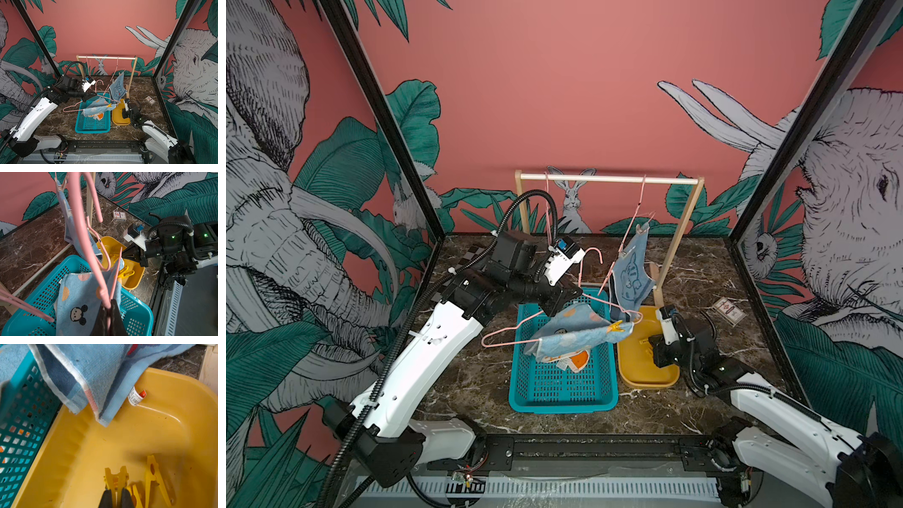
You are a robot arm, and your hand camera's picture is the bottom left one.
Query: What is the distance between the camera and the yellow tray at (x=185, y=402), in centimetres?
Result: 15.3
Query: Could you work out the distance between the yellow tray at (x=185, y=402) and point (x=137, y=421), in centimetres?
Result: 6.5
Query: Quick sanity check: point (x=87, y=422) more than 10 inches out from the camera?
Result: No.
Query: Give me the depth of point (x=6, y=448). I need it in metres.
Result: 0.148
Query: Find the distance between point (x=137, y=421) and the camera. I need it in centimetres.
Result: 19.2
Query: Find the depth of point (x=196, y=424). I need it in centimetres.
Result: 15.2
